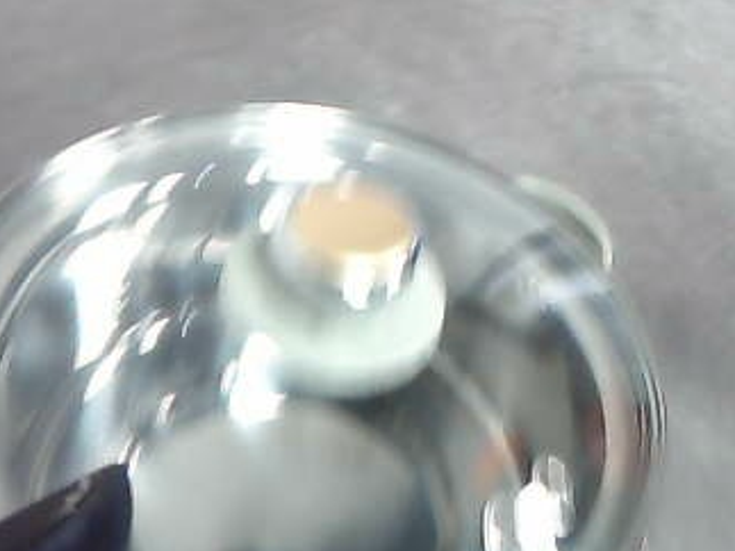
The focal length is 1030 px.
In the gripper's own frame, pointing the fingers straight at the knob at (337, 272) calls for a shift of 4.3 centimetres left and 3.2 centimetres down.
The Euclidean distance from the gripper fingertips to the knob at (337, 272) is 18.0 centimetres.
